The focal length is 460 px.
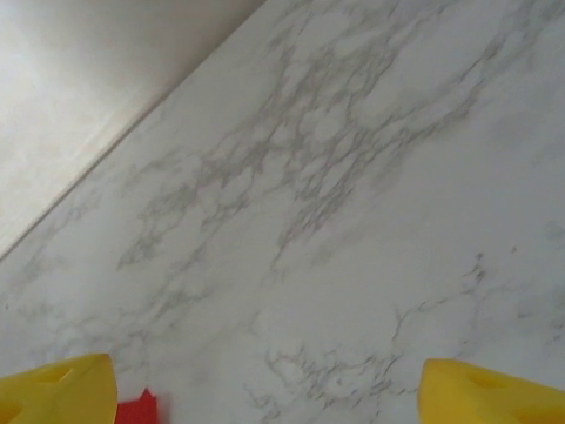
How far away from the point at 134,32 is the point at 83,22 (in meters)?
0.048

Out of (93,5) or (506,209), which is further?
(93,5)

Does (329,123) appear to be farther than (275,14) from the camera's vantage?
No

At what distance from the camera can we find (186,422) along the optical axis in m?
0.323

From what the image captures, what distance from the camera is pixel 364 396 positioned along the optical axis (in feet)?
0.835

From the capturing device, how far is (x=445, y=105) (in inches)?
11.48

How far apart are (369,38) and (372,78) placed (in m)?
0.040

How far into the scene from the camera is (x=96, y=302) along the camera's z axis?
447 millimetres

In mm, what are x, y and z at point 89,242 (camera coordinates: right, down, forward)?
(-211, 33, 499)

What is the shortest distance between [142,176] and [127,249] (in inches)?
3.20

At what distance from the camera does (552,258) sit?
0.224 metres

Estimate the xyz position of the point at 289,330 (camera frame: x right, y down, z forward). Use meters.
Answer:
(0.004, 0.076, 0.299)

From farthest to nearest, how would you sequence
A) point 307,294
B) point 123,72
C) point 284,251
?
point 123,72 → point 284,251 → point 307,294

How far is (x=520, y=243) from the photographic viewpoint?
0.235 meters

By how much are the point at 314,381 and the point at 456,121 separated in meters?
0.178

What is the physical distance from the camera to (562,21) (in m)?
0.265

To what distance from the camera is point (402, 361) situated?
24.9 cm

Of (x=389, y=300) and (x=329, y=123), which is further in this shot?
(x=329, y=123)

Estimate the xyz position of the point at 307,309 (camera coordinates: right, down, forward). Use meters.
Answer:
(0.016, 0.062, 0.297)

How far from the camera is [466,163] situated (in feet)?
0.880

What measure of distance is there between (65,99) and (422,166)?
1.293 feet

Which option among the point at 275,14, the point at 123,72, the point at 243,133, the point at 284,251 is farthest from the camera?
the point at 123,72

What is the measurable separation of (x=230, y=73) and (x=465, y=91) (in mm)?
242
